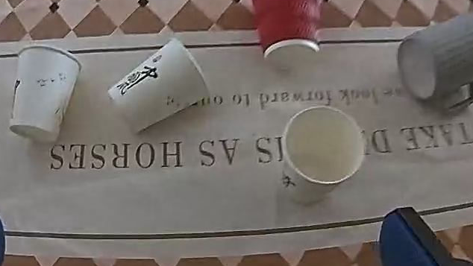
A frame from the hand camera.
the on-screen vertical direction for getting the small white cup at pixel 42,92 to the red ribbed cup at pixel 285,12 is up
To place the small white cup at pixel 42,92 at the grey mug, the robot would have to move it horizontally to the right in the image.
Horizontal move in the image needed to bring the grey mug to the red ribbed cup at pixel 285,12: left.
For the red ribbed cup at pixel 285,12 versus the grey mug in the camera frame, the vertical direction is up.
